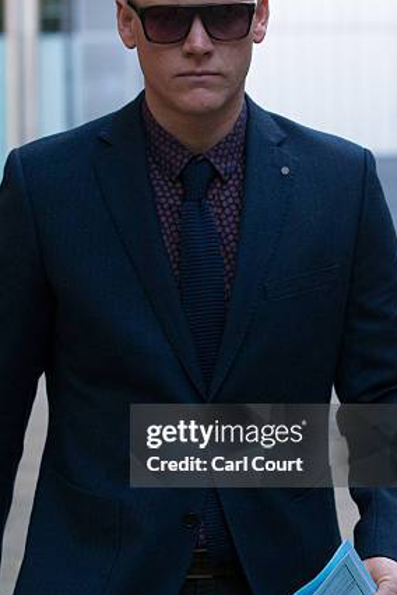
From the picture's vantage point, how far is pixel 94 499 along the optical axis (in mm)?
3808

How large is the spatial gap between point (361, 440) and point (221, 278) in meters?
0.35

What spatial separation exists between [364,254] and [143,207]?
1.14 ft

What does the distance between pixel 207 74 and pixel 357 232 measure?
1.18 feet

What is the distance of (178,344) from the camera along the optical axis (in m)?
3.77

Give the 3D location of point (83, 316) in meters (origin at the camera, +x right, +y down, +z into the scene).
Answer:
(-0.17, 0.03, 3.86)

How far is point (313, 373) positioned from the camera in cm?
391

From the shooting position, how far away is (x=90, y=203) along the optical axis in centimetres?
397

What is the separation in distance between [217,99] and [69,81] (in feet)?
168

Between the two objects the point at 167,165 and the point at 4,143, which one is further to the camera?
the point at 4,143

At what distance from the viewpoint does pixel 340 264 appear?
3928mm

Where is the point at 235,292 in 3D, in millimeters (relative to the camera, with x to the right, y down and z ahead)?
(54, -7, 3800)

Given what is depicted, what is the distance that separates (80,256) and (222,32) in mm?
398

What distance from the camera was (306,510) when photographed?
3.93m

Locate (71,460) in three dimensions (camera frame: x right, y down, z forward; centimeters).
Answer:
(-19, 24, 386)

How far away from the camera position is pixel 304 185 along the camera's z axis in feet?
13.1

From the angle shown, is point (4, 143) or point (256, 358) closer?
point (256, 358)

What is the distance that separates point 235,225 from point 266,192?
0.23 feet

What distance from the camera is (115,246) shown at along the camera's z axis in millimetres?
3902

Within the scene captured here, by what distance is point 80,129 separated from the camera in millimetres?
4075
